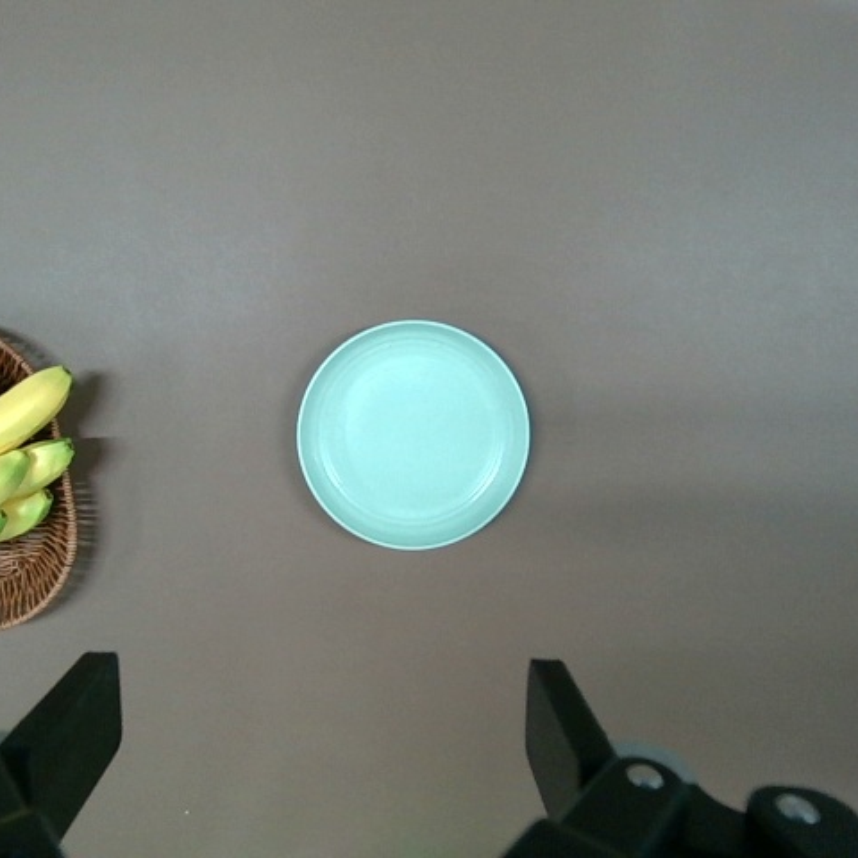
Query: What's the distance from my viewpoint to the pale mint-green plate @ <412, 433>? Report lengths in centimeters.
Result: Close to 61.3 cm.
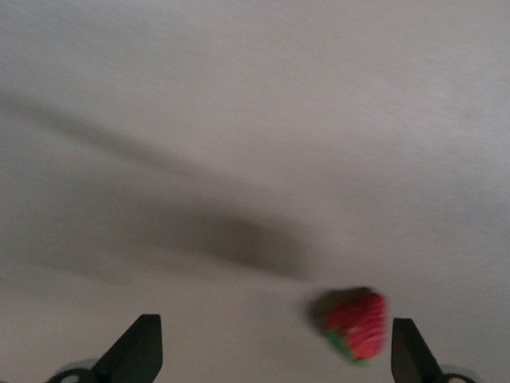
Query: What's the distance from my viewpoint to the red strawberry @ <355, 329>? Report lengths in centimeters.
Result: Close to 20.4 cm.
